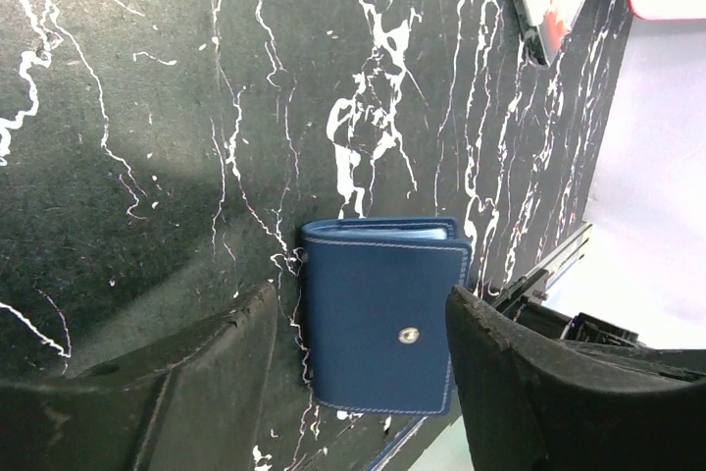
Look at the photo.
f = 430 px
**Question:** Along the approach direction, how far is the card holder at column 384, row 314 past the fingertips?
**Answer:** roughly 2.2 centimeters

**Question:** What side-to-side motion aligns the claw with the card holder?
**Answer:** right: 1.2 centimeters

